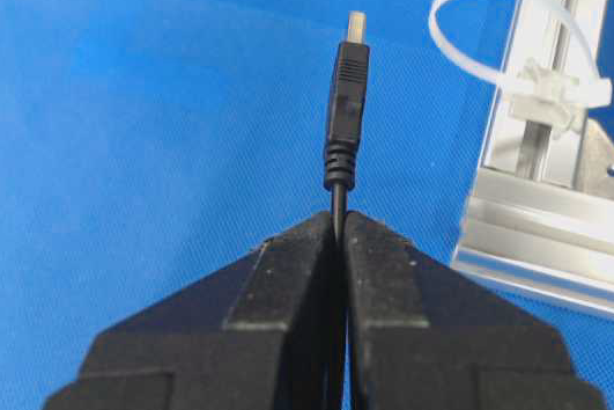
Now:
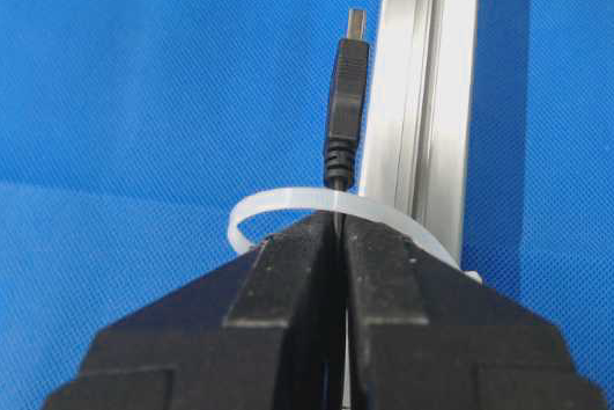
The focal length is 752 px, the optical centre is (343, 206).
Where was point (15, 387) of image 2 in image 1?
[229, 148]
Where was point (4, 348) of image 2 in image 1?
[222, 119]
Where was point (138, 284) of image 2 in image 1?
[327, 88]
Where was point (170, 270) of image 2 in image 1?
hidden
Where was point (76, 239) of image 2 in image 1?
[281, 50]
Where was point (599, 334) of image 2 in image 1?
out of view
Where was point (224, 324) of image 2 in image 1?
on the gripper
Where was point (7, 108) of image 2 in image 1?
out of view
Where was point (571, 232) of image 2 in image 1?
out of view
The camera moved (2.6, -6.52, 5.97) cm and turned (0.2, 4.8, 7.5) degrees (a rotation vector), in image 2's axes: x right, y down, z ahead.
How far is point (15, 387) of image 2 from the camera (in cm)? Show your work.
In image 1: (229, 148)
Lens distortion: small
Corrected for the turn = (229, 148) rotated by (-0.2, -4.8, -7.5) degrees = (157, 169)
Shift in y = 169 - 387 = -218 px
Pixels from centre = 169 - 206 = -37 px
Depth = (focal length * move down - pixels from centre * move ahead) / shift = (752 * (-6.52) - (-37) * 5.97) / (-218) = (-4903.04 - (-220.89)) / (-218) = -4682.15 / (-218) = 21.5 cm
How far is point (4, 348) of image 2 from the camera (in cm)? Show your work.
In image 1: (222, 119)
Lens distortion: small
Corrected for the turn = (222, 119) rotated by (-0.2, -4.8, -7.5) degrees = (146, 141)
Shift in y = 141 - 348 = -207 px
Pixels from centre = 141 - 206 = -65 px
Depth = (focal length * move down - pixels from centre * move ahead) / shift = (752 * (-6.52) - (-65) * 5.97) / (-207) = (-4903.04 - (-388.05)) / (-207) = -4514.99 / (-207) = 21.8 cm
